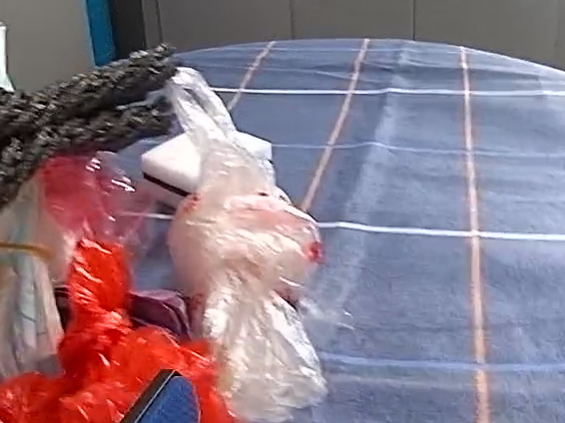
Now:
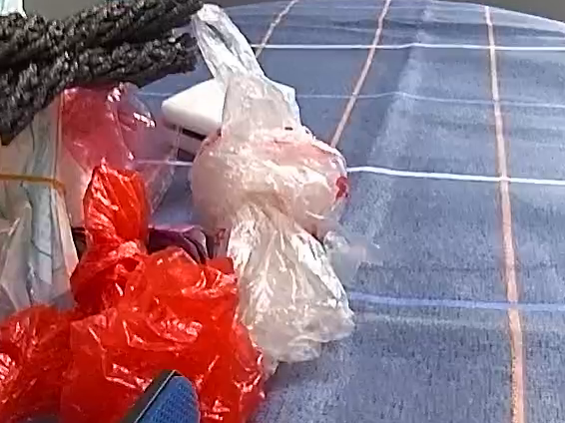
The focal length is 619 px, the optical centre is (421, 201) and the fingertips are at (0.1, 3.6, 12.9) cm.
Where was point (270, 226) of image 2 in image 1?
[245, 294]
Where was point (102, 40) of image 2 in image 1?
[81, 111]
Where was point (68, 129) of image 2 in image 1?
[49, 192]
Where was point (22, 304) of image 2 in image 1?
[10, 370]
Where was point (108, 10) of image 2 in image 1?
[88, 81]
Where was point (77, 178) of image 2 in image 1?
[58, 239]
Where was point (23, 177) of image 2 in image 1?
[7, 244]
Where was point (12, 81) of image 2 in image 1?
out of view
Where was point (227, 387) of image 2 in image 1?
out of view
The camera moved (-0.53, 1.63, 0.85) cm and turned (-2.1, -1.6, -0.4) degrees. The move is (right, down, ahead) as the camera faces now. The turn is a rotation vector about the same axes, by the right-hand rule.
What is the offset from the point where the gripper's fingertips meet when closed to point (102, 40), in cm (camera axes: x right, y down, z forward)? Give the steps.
Match in image 1: (81, 111)
Lens distortion: too large to triangulate
Depth by eye ≈ 19.9 cm
Right of the camera ≈ -11.7 cm
Down from the camera ≈ -5.9 cm
Offset = (right, down, depth) - fingertips = (-11.7, -5.9, 19.9) - (0.1, 3.6, 12.9) = (-11.8, -9.5, 7.0) cm
Between the fingers? no
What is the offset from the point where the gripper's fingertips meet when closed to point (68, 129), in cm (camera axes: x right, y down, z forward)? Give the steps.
Match in image 1: (49, 192)
Lens distortion: too large to triangulate
Depth by eye ≈ 20.9 cm
Right of the camera ≈ -13.6 cm
Down from the camera ≈ -2.8 cm
Offset = (right, down, depth) - fingertips = (-13.6, -2.8, 20.9) - (0.1, 3.6, 12.9) = (-13.7, -6.4, 8.0) cm
Between the fingers? no
